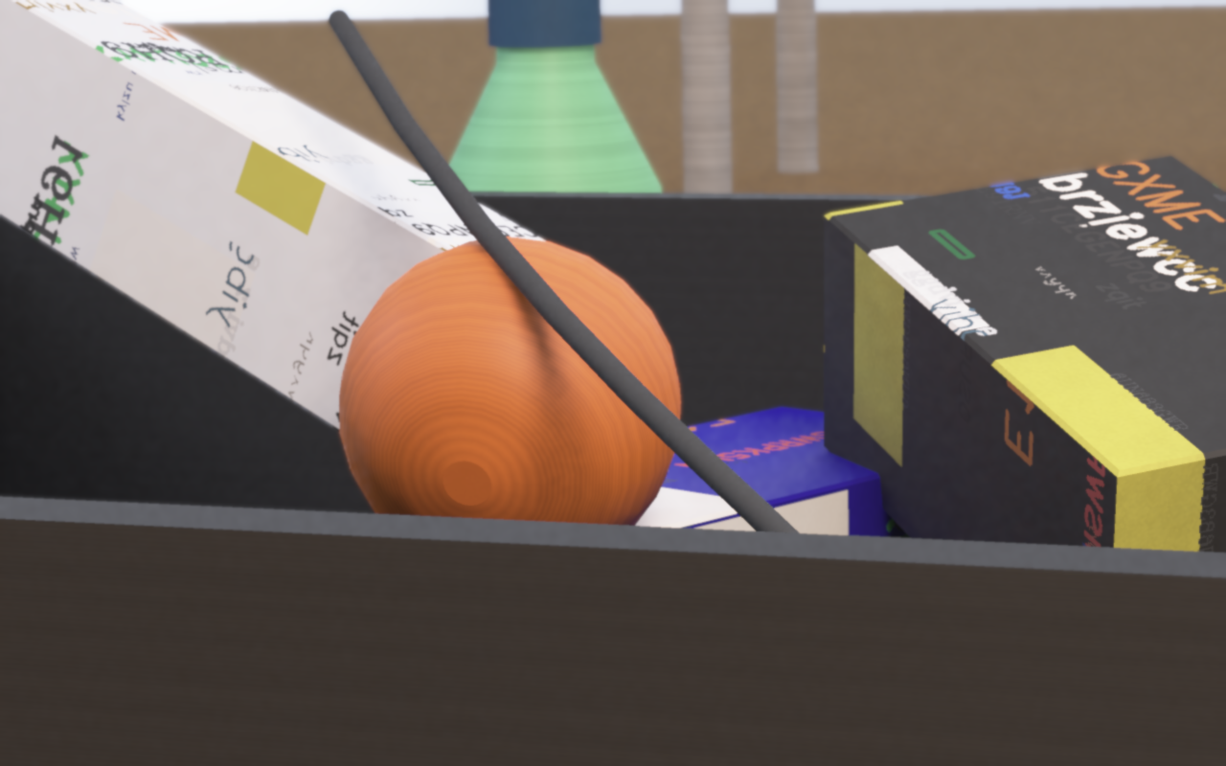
Is the box at (1036, 358) further away from the camera than pixel (168, 118)? no
What's the depth to pixel (741, 262)? Use a full sentence. The depth at pixel (741, 262) is 29.0 inches.
By how much does the camera's distance to pixel (690, 137) exceed its distance to pixel (297, 206)? Use a full sentence. The depth of pixel (690, 137) minus the depth of pixel (297, 206) comes out to 44.9 inches.
Report the depth value at pixel (93, 86). Use a full sentence. The z-distance from the camera to pixel (93, 86) is 25.0 inches.
Is it pixel (341, 652) or pixel (814, 399) that's closer to the camera? Use a full sentence. Pixel (341, 652) and pixel (814, 399) differ in depth, and the closer of them is pixel (341, 652).
